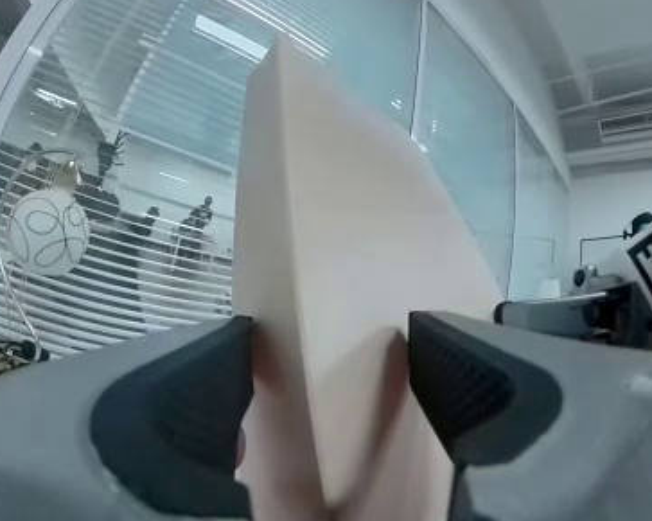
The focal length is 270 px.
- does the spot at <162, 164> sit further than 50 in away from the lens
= no
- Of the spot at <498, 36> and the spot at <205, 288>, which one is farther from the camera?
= spot at <498, 36>
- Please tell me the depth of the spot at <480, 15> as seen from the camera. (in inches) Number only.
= 46.1
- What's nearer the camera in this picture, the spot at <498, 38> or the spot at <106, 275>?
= spot at <106, 275>
